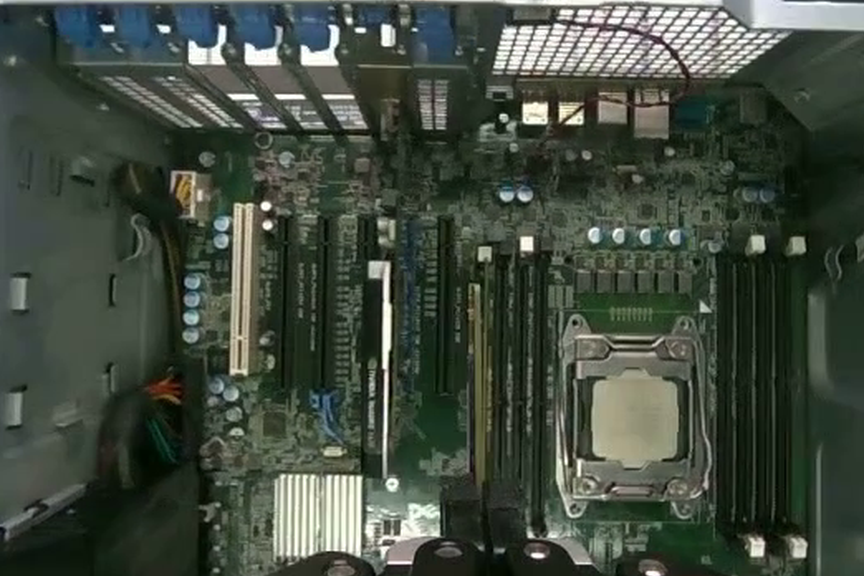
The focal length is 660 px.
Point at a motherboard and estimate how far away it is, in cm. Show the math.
Location: (552, 312)
Edges: (201, 373), (801, 345)
Apparent size = sqrt((801 - 201)**2 + (373 - 345)**2) = 601 px
Real size ~ 30.7 cm
Distance from the camera = focal length * real size / apparent size = 660 * 30.7 / 601 = 33.7 cm
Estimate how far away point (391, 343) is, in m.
0.268
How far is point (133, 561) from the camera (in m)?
0.250
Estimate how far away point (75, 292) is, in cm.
25.4
